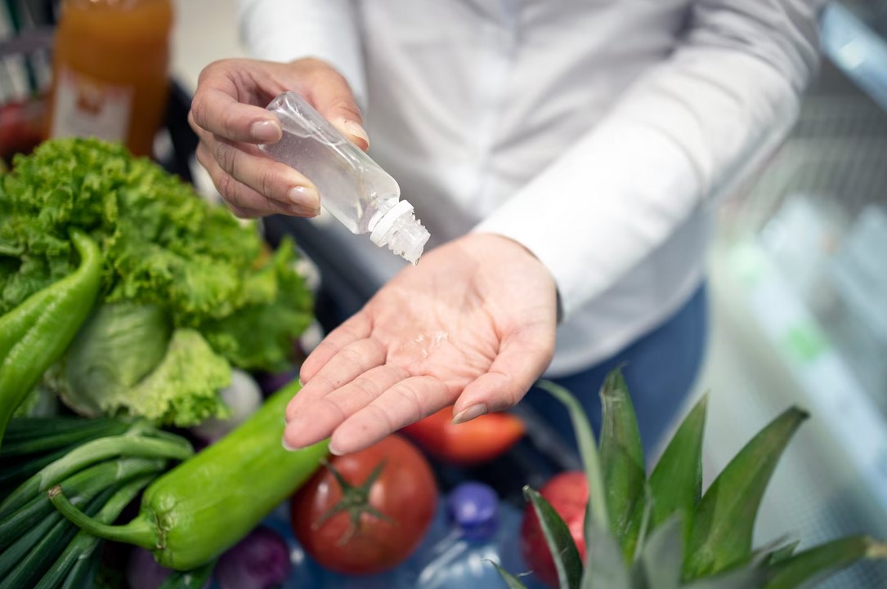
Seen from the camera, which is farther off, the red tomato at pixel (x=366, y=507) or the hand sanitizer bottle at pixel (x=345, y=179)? The red tomato.
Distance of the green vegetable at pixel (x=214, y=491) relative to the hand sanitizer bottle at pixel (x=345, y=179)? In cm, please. Around 18.7 centimetres.
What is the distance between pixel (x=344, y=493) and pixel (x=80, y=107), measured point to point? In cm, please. Around 39.9 centimetres.
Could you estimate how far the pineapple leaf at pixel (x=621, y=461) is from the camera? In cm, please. Around 46.6 centimetres.
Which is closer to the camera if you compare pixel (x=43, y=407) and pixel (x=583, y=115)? Pixel (x=43, y=407).
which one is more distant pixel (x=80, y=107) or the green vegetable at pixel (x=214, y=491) Pixel (x=80, y=107).
